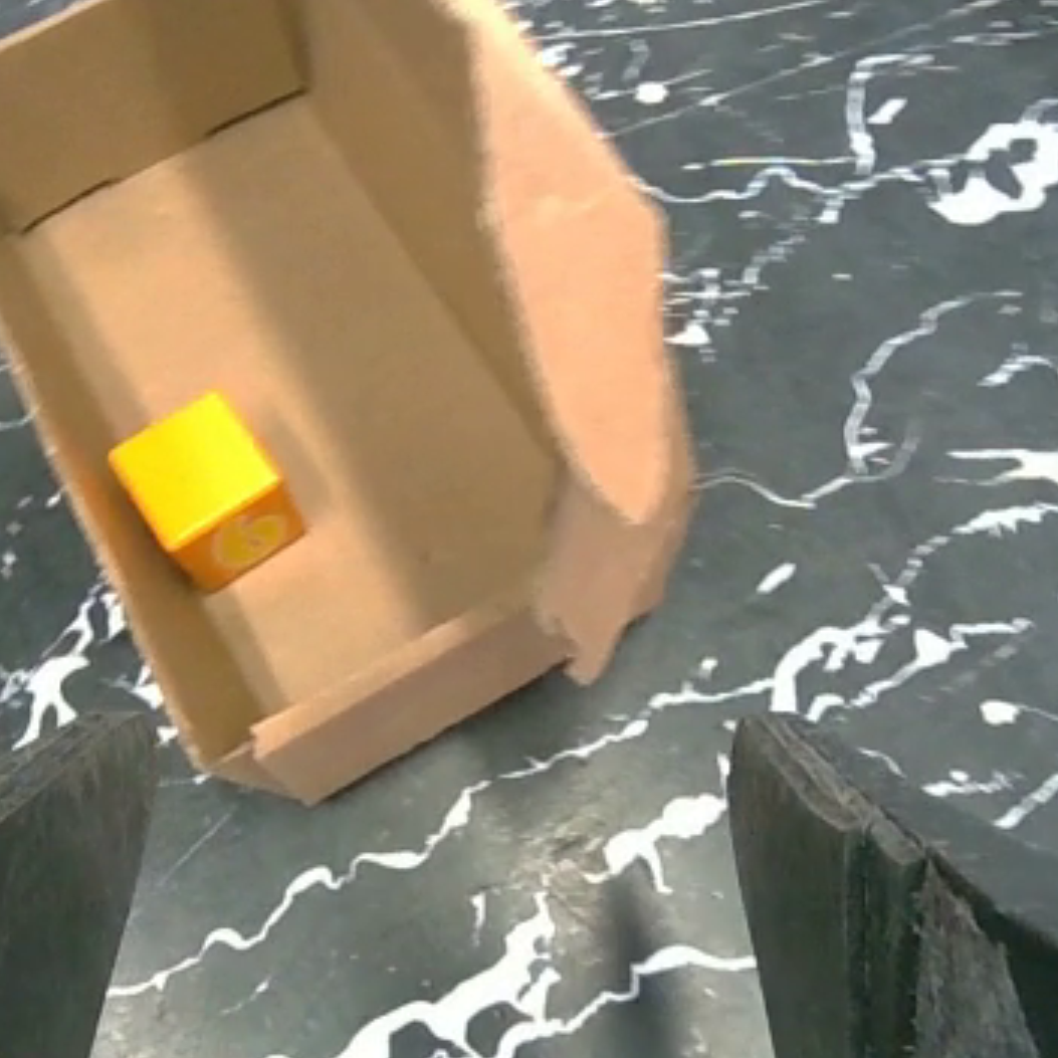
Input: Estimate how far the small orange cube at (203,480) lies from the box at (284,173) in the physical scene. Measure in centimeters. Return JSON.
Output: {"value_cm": 10.9}
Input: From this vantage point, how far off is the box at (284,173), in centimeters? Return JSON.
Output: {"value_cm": 31.9}
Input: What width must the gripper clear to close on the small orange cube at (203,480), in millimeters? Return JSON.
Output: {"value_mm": 29}
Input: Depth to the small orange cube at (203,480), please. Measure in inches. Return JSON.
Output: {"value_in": 10.1}
